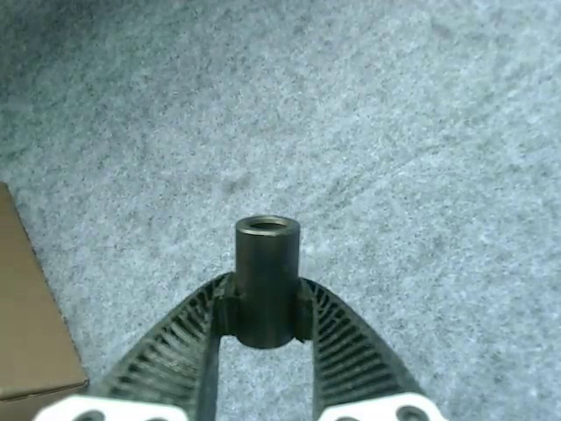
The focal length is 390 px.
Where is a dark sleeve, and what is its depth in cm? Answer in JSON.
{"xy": [266, 273], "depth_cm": 11.3}
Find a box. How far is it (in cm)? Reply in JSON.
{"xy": [25, 333], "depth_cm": 19.1}
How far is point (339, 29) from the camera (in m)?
0.21
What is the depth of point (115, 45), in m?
0.26
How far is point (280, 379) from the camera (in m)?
0.17
